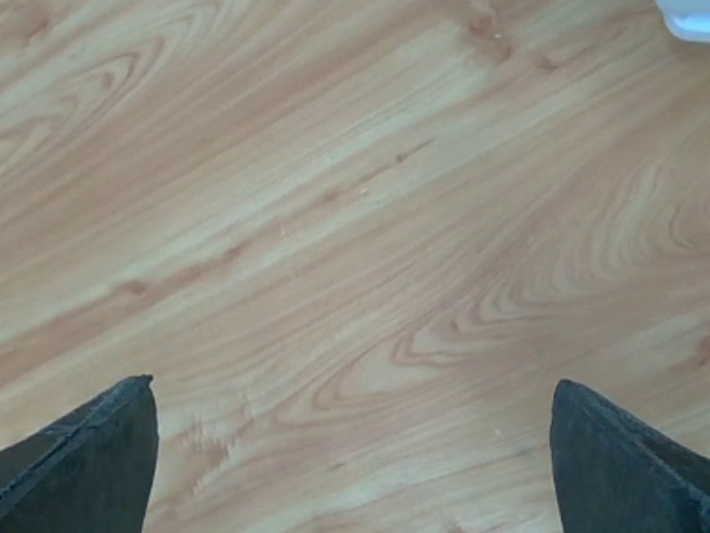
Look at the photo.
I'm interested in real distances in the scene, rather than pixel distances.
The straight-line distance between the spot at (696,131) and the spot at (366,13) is 16.1 cm.
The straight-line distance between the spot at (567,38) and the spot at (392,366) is 16.5 cm.
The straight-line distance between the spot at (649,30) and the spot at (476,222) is 11.0 cm.
